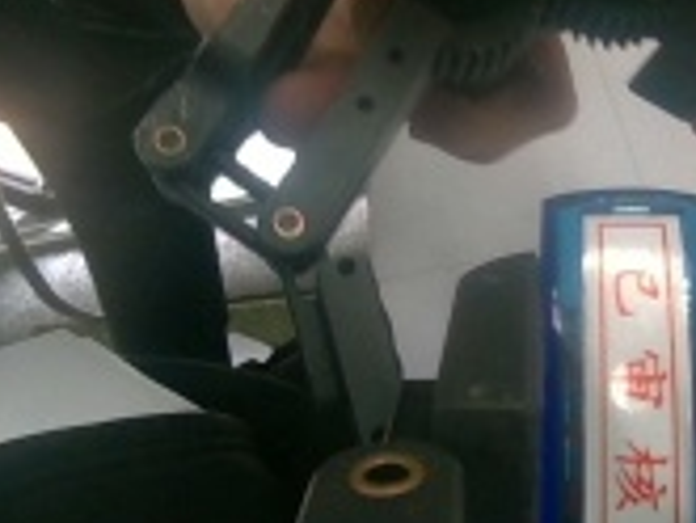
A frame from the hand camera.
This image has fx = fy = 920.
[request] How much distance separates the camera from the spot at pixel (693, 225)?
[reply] Roughly 9.5 centimetres
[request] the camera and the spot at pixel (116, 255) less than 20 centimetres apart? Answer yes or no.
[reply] No
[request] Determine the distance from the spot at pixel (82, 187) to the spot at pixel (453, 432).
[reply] Roughly 40.5 centimetres
